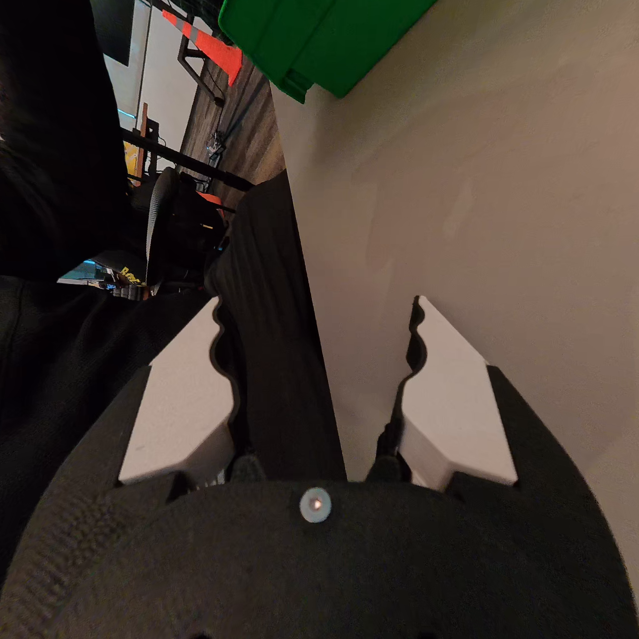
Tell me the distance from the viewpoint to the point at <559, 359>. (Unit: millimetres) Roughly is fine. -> 103 mm
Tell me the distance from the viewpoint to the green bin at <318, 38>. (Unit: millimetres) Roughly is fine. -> 177 mm
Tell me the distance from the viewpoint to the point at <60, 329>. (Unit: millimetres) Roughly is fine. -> 284 mm
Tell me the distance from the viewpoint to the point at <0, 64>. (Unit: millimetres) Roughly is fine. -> 246 mm
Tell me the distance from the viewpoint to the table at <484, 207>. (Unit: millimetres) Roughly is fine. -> 129 mm
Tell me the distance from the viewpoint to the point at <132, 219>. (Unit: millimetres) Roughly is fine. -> 1103 mm
